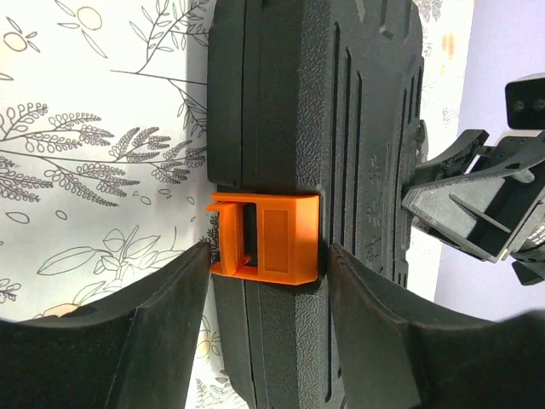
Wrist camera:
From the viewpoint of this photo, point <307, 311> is 14 cm away.
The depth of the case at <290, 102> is 12 cm.
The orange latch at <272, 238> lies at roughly 14 cm from the camera.
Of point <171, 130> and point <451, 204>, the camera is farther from point <451, 204>.
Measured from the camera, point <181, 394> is 10 cm away.
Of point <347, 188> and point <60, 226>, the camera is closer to point <60, 226>.
